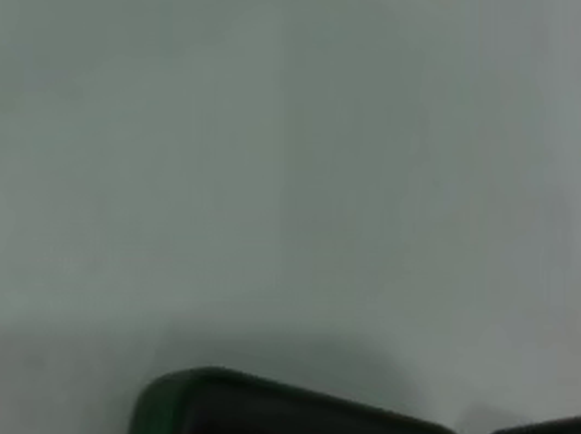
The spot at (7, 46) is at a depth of 24.3 cm.
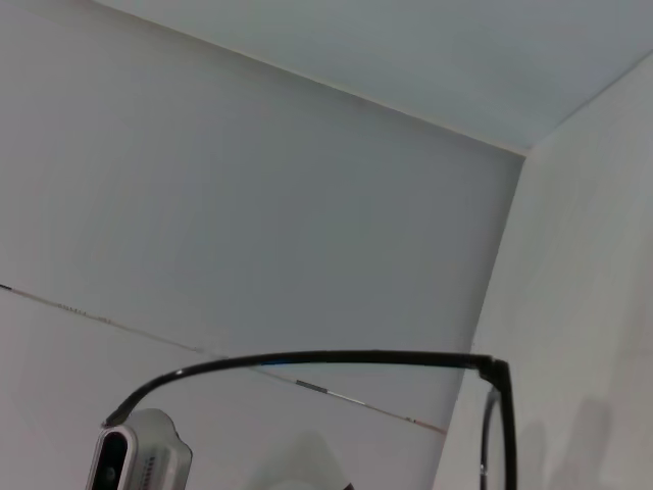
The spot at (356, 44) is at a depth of 71.0 cm.
